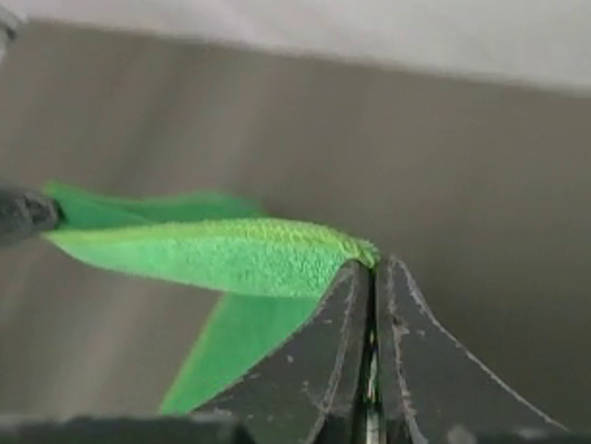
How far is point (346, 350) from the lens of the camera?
98mm

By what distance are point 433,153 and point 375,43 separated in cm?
8.4

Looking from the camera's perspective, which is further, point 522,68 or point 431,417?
point 522,68

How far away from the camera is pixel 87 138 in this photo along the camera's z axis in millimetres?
595

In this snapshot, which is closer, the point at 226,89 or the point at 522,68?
the point at 522,68

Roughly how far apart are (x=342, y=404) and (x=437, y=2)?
1.035 feet

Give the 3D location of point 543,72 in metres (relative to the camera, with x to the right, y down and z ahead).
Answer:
(0.126, -0.076, 0.368)

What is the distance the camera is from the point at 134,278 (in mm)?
497

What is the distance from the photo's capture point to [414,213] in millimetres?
386

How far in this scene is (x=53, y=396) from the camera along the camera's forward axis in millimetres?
498

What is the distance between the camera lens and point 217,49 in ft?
1.791

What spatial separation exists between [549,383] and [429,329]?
230 mm

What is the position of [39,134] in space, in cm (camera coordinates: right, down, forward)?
(-20.5, -7.2, 64.0)

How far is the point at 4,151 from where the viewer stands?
2.169 feet

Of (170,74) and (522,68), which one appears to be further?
(170,74)

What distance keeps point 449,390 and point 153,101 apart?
0.506 metres

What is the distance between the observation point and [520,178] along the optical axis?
0.357 metres

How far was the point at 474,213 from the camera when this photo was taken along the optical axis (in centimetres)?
36.5

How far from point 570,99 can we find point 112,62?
0.390 m

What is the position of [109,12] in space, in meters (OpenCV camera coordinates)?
(-0.150, -0.171, 0.627)

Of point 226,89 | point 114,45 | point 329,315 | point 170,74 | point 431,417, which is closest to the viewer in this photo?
point 431,417

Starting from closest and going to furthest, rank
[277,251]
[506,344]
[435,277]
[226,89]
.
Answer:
[277,251], [506,344], [435,277], [226,89]

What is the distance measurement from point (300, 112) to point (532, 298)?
198 mm
